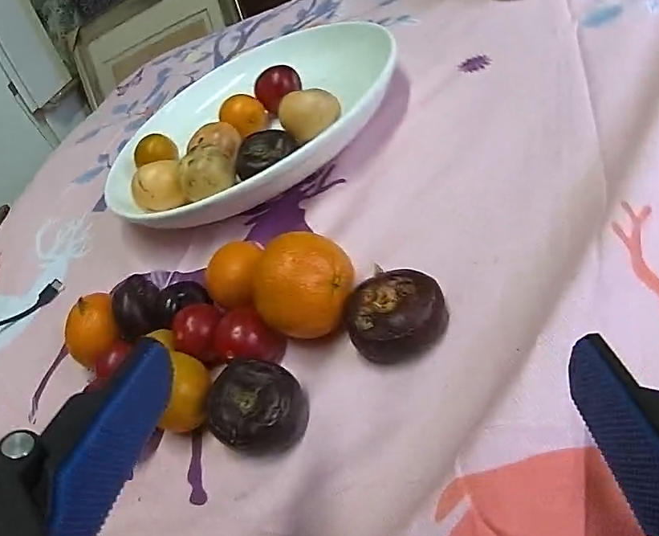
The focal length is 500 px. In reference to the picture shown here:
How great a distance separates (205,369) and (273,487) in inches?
2.37

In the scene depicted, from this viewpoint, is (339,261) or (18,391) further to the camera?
(18,391)

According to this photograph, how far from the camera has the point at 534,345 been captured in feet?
0.521

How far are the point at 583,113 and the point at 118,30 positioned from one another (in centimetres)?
144.8

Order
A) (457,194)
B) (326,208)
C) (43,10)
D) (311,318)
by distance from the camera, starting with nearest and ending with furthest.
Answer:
1. (311,318)
2. (457,194)
3. (326,208)
4. (43,10)

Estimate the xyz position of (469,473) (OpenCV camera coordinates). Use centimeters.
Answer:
(4.3, 6.6, 14.3)

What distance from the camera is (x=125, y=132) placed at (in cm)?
54.4

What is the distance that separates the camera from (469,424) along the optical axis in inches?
6.68

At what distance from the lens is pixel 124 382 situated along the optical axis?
9.6cm

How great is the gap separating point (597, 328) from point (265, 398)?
0.128 metres

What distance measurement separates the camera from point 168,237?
34.1cm

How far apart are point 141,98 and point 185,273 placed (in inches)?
16.81

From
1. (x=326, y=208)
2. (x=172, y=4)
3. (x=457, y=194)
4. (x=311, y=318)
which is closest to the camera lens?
(x=311, y=318)

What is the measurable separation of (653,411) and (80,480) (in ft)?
0.339

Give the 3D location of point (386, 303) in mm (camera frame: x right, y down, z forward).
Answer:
(23, 14, 199)

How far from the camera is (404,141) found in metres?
0.301

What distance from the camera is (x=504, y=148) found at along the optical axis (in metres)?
0.259

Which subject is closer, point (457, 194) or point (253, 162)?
point (457, 194)

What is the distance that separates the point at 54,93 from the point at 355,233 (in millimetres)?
1554

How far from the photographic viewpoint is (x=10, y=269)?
419 millimetres

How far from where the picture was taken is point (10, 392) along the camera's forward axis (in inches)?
11.79

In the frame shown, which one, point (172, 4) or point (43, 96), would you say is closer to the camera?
point (172, 4)

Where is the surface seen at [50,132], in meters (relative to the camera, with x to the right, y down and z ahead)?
(-0.922, -0.404, 1.387)
